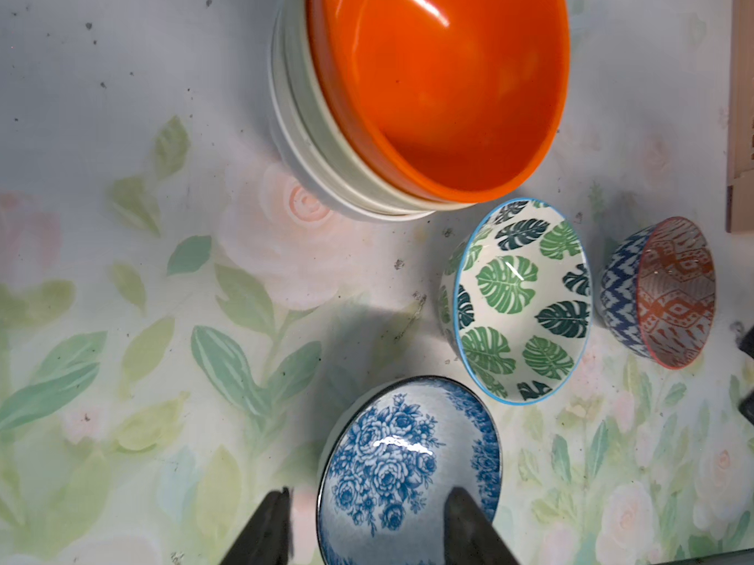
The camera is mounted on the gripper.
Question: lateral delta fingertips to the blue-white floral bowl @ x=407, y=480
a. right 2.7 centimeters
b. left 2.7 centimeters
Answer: a. right 2.7 centimeters

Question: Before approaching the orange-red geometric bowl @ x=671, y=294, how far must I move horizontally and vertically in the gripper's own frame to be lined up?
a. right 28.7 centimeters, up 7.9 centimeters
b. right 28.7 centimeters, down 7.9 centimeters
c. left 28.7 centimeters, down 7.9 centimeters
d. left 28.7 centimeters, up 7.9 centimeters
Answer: b. right 28.7 centimeters, down 7.9 centimeters

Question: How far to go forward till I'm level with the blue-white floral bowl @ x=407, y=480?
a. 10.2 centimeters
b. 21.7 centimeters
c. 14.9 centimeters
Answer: a. 10.2 centimeters

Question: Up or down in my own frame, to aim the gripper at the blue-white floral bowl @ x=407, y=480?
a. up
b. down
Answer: b. down

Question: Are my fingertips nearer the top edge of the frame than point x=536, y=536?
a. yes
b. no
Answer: a. yes

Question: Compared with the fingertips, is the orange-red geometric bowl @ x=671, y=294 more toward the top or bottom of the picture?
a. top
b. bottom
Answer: a. top

